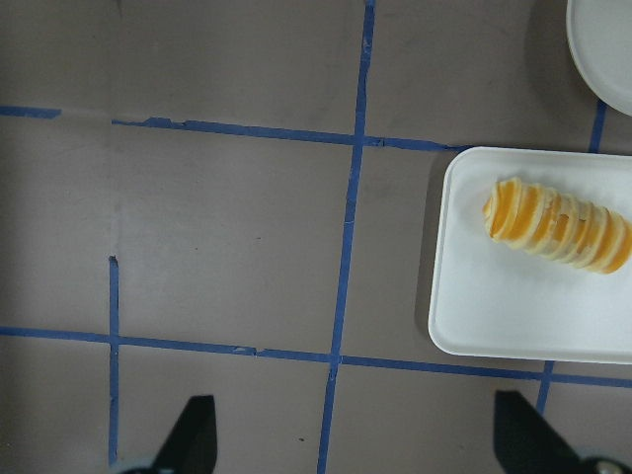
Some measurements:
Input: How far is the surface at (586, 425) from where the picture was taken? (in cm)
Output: Approximately 52.0 centimeters.
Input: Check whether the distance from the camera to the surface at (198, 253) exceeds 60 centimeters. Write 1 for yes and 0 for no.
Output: 0
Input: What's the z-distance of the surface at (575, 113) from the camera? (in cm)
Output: Approximately 45.5 centimeters.
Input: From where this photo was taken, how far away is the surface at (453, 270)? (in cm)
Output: Approximately 48.6 centimeters.
